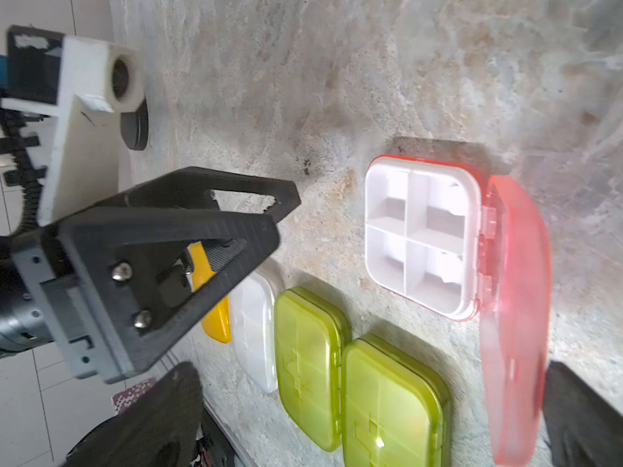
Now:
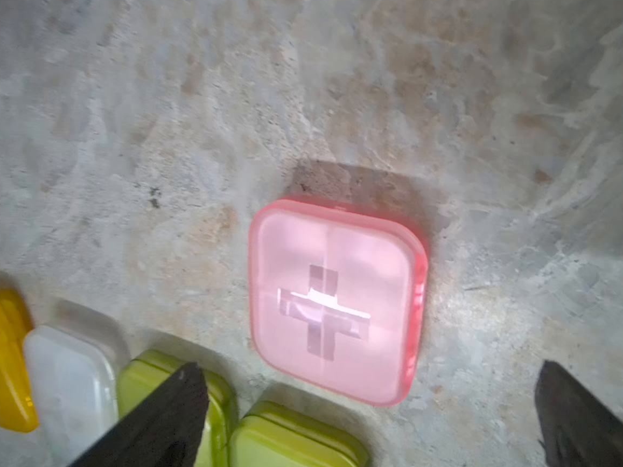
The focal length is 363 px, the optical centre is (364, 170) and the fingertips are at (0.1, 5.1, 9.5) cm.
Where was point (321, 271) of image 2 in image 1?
[405, 211]
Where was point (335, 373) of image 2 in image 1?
[420, 299]
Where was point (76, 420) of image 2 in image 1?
[251, 336]
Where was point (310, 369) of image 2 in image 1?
[401, 293]
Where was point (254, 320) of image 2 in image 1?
[364, 260]
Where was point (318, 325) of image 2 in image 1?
[404, 257]
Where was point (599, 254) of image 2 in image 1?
out of view
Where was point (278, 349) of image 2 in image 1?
[378, 277]
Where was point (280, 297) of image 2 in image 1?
[378, 232]
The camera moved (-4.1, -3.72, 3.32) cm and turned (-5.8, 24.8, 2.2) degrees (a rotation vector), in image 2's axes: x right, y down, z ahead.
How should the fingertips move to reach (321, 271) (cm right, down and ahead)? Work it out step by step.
Match in image 1: (405, 211)
Lens distortion: small
Without the rotation = (405, 211) rotated by (5.8, -24.8, -2.2) degrees = (245, 176)
Disparity in y = 176 - 271 = -95 px
Pixels from centre = 176 - 170 = 6 px
Depth = (focal length · move down - pixels from centre · move ahead) / disparity = (363 · (-3.72) - 6 · 3.32) / (-95) = (-1350.36 - 19.92) / (-95) = -1370.28 / (-95) = 14.4 cm
Right of the camera ≈ -1.7 cm
Down from the camera ≈ 3.7 cm
Offset = (right, down, depth) - fingertips = (-1.7, 3.7, 14.4) - (0.1, 5.1, 9.5) = (-1.8, -1.4, 4.9) cm
Between the fingers? no
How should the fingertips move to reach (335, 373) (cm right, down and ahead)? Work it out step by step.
Match in image 1: (420, 299)
Lens distortion: small
Without the rotation = (420, 299) rotated by (5.8, -24.8, -2.2) degrees = (265, 262)
Disparity in y = 262 - 373 = -111 px
Pixels from centre = 262 - 170 = 92 px
Depth = (focal length · move down - pixels from centre · move ahead) / disparity = (363 · (-3.72) - 92 · 3.32) / (-111) = (-1350.36 - 305.44) / (-111) = -1655.8 / (-111) = 14.9 cm
Right of the camera ≈ -1.2 cm
Down from the camera ≈ 7.7 cm
Offset = (right, down, depth) - fingertips = (-1.2, 7.7, 14.9) - (0.1, 5.1, 9.5) = (-1.3, 2.6, 5.4) cm
Between the fingers? no
